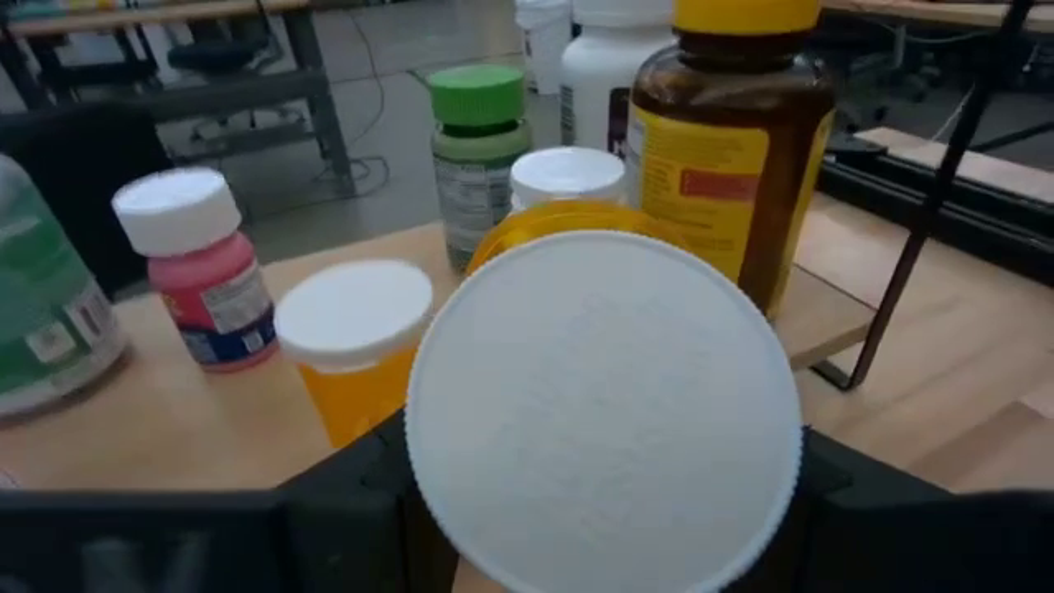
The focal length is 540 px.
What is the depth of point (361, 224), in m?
2.28
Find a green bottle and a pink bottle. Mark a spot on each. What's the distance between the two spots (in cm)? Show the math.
Green bottle: at (60, 335), depth ≈ 20.4 cm
Pink bottle: at (173, 206), depth ≈ 18.6 cm
Difference in the image plane ≈ 7.3 cm
Depth difference = 20.4 - 18.6 = 1.8 cm
Total distance = √(difference in the image plane² + depth difference²) = √(7.3² + 1.8²) = 7.5 cm
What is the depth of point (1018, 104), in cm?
265.2
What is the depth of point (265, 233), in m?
2.23
